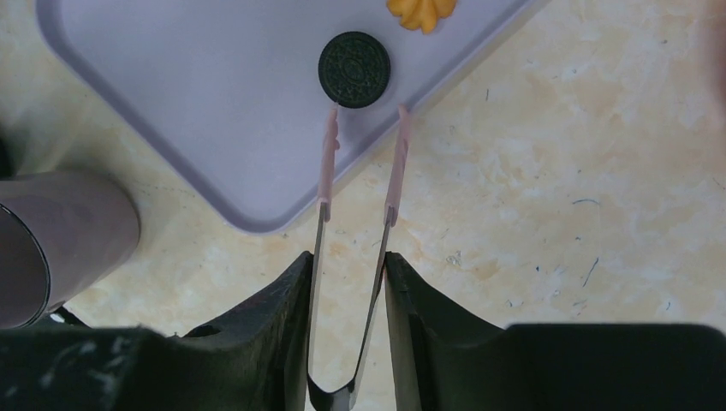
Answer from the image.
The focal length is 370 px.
- Suppose the picture is shown in a mirror. Does the lilac tray located at (200, 66) then appear on the left?
- No.
- Rotating the image by a full turn, which half holds the lilac tray located at (200, 66), left or right?
- Left.
